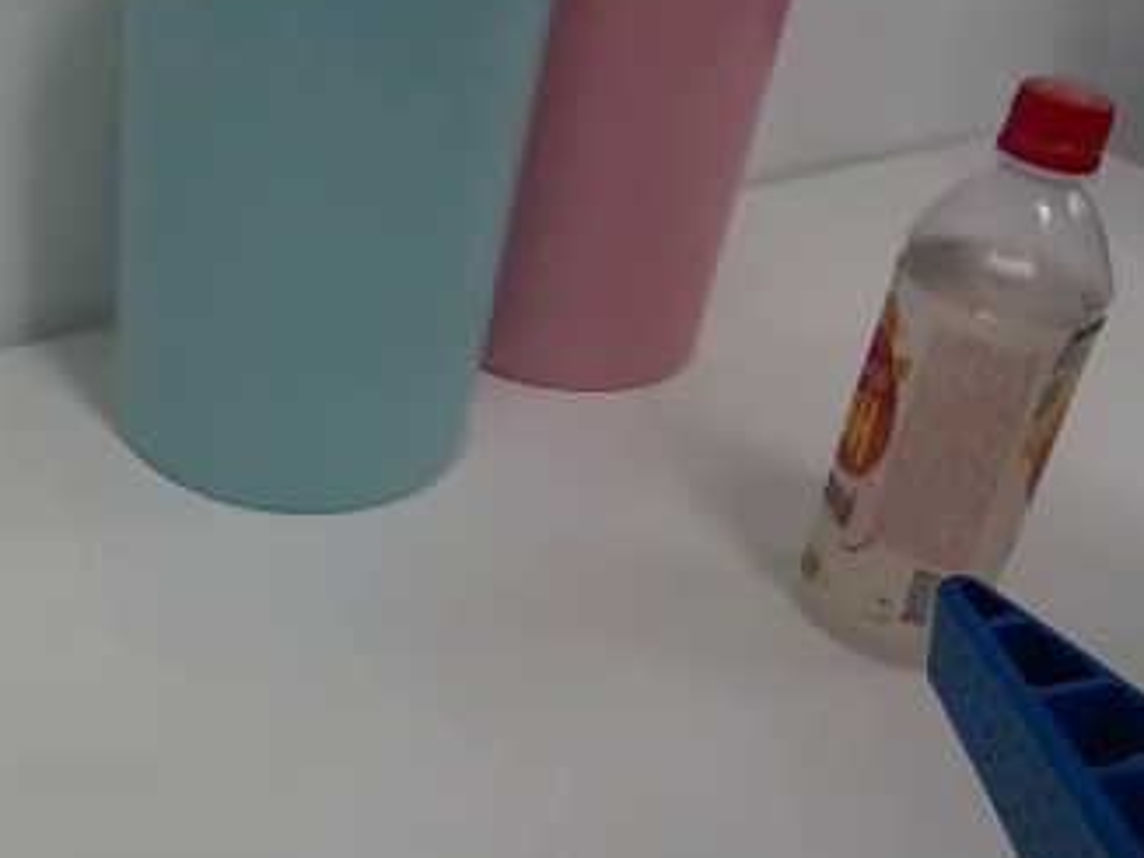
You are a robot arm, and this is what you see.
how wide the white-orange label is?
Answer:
About 58 millimeters
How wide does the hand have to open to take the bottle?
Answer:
About 59 millimeters
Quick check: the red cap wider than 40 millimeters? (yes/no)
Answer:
No
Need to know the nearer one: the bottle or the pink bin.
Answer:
The bottle
